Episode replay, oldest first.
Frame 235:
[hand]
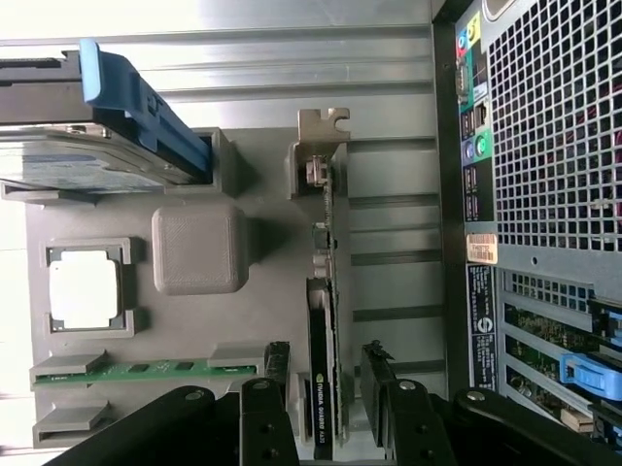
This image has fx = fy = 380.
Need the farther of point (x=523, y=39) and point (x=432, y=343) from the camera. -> point (x=432, y=343)
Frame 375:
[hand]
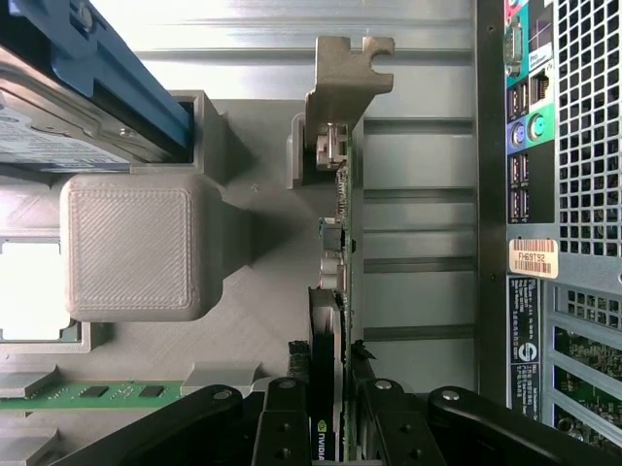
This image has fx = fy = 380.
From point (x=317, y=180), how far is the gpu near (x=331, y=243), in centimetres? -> approx. 7.0 cm
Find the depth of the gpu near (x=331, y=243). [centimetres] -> approx. 14.5 cm
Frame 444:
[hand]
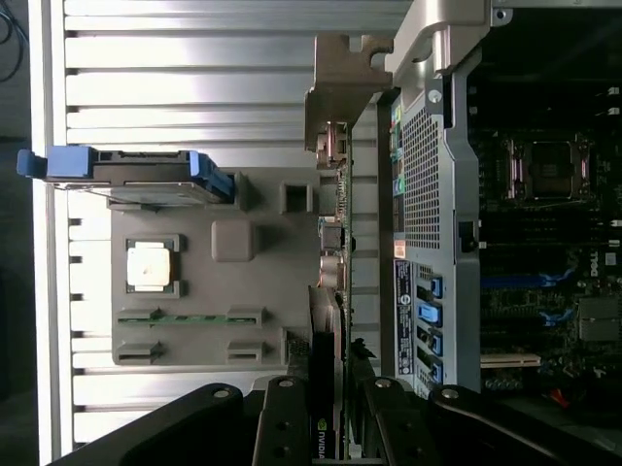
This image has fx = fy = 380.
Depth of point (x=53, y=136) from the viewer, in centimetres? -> approx. 40.4 cm
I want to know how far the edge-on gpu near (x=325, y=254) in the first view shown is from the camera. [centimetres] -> approx. 19.0 cm
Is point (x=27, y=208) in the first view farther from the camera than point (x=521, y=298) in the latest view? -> no
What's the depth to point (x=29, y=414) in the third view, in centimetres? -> approx. 128.0 cm
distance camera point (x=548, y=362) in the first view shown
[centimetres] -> approx. 20.3 cm
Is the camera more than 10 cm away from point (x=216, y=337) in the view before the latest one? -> yes
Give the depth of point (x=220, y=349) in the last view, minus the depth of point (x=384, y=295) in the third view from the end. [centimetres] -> 13.0 cm
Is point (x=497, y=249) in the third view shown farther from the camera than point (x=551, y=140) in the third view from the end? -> yes
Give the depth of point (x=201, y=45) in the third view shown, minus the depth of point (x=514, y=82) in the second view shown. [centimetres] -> 21.3 cm
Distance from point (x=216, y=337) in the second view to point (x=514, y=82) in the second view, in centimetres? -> approx. 20.7 cm
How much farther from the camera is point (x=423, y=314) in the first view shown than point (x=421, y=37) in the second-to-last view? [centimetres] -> 5.2 cm
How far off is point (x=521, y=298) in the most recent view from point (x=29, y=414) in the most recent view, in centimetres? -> approx. 156.0 cm
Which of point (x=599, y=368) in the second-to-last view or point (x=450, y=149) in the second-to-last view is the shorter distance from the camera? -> point (x=599, y=368) in the second-to-last view
